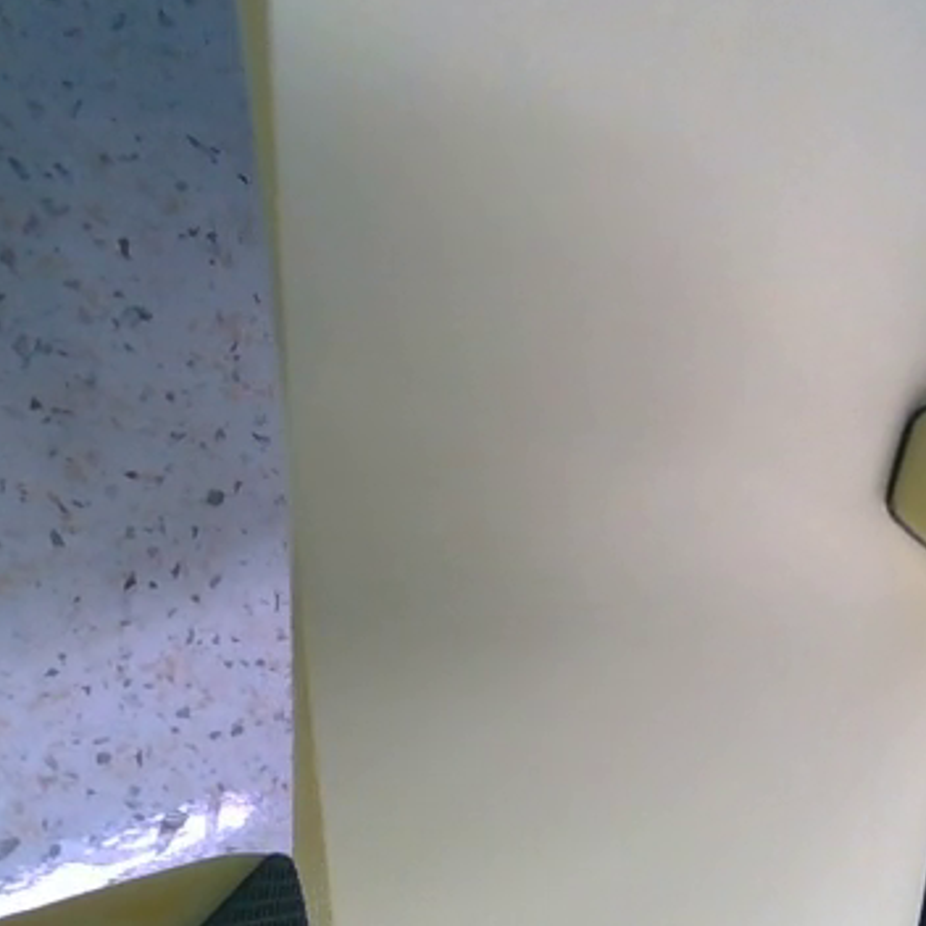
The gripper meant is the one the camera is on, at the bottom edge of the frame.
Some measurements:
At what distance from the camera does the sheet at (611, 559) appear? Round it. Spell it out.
twelve centimetres

